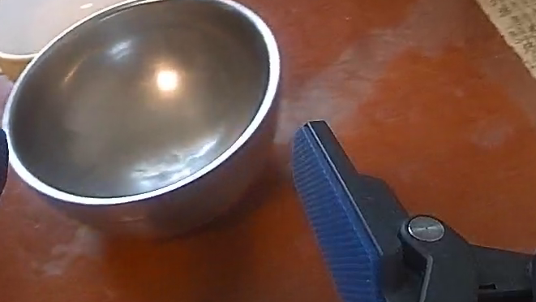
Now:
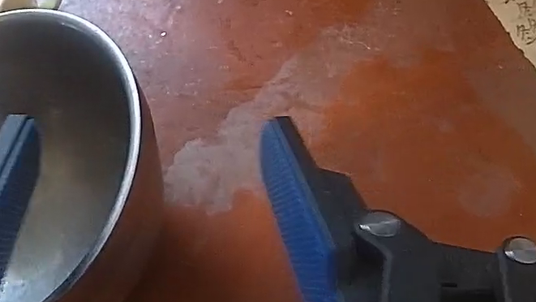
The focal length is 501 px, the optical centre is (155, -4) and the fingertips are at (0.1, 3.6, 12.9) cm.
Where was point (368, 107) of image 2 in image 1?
[406, 79]
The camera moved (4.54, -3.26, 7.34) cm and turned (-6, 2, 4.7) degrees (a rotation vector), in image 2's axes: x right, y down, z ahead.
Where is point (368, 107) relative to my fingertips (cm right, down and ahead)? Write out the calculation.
In image 1: (406, 79)
Lens distortion: large, but it mostly cancels out here
Without the rotation = (406, 79) rotated by (6, -2, -4.7) degrees = (386, 5)
Shift in y = 5 - 107 = -102 px
Pixels from centre = 5 - (-4) = 9 px
Depth = (focal length · move down - pixels from centre · move ahead) / shift = (501 · (-3.26) - 9 · 7.34) / (-102) = (-1633.26 - 66.06) / (-102) = -1699.32 / (-102) = 16.7 cm
Right of the camera ≈ 7.7 cm
Down from the camera ≈ 4.0 cm
Offset = (right, down, depth) - fingertips = (7.7, 4.0, 16.7) - (0.1, 3.6, 12.9) = (7.6, 0.4, 3.8) cm
Would the fingertips close on that exact spot? no
